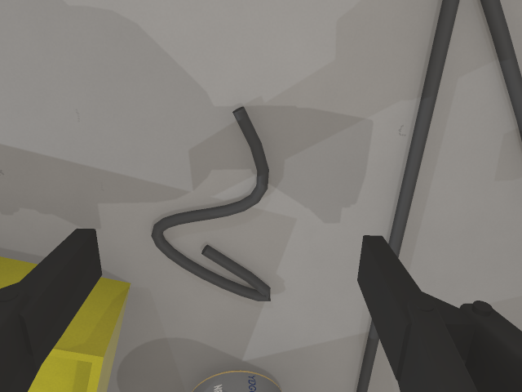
### Looking at this photo, is point (256, 210) or point (214, 75) farther from where the picture was taken?
That would be point (256, 210).

### Looking at this photo, is point (33, 48) or point (472, 265) farther from where the picture was taken?
That would be point (472, 265).

### Looking at this photo, is point (40, 246) or point (255, 23) farther from where the picture was taken?
That would be point (40, 246).

